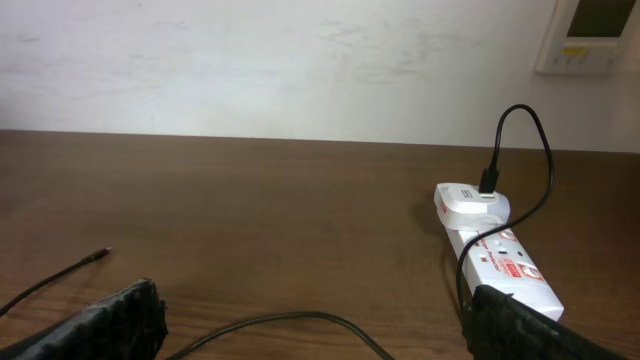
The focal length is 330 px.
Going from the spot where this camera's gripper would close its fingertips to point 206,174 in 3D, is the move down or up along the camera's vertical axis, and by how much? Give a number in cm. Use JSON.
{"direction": "up", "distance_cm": 4.2}

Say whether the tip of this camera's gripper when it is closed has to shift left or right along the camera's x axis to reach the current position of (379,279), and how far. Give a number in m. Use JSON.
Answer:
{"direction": "right", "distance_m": 0.063}

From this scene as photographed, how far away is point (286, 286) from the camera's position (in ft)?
1.03

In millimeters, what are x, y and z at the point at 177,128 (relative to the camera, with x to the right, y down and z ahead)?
(-273, -98, 632)

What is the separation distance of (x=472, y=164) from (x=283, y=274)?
393 millimetres

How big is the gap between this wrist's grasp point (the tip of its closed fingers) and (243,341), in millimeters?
205

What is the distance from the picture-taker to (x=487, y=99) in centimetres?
57.0

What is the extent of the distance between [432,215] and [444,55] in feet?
0.94

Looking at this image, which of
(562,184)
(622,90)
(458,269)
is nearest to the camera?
(458,269)

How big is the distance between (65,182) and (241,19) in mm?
370

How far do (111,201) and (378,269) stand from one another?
1.194 ft

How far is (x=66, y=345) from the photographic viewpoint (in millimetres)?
61

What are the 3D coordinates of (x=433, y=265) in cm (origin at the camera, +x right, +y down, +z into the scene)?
(12.3, 9.2, 34.4)

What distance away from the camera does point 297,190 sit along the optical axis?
472 millimetres

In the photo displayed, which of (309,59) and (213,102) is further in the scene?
(213,102)

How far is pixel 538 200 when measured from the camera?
18.02 inches

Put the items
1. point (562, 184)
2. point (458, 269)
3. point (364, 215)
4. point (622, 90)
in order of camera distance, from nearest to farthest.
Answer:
point (458, 269), point (364, 215), point (562, 184), point (622, 90)

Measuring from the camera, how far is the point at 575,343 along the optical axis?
0.06 meters

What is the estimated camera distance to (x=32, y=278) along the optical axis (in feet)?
1.04

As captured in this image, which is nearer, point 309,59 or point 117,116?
point 309,59

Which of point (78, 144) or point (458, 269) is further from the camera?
point (78, 144)

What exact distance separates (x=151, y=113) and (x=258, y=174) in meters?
0.28

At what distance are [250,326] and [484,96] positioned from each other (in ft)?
1.74

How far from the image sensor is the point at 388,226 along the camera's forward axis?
0.40 meters

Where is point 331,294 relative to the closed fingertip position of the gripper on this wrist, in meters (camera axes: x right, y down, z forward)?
(0.014, 0.075, 0.213)

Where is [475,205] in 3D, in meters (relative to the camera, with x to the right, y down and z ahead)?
(0.167, 0.028, 0.342)

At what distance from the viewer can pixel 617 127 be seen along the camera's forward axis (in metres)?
0.58
